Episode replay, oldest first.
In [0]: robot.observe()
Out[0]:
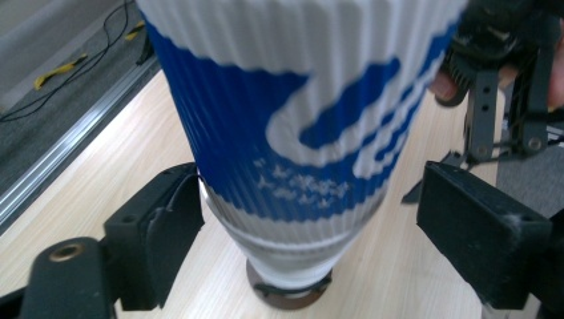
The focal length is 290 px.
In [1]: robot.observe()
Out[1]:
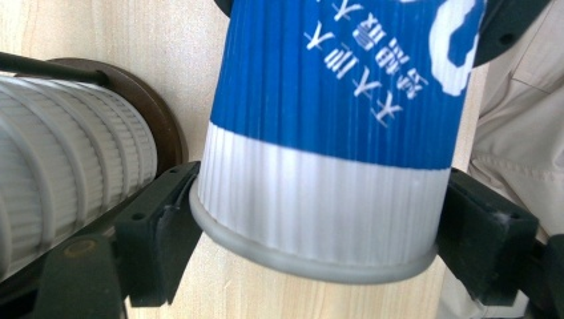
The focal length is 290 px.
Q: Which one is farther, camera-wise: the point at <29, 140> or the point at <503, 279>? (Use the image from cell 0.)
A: point at <29, 140>
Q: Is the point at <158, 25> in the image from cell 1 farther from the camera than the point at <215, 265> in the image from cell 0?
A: Nope
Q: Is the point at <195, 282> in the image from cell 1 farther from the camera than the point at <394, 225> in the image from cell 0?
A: Nope
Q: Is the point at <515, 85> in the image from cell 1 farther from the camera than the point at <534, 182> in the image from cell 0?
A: Nope
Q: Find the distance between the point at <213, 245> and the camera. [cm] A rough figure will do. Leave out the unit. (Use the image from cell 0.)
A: 38
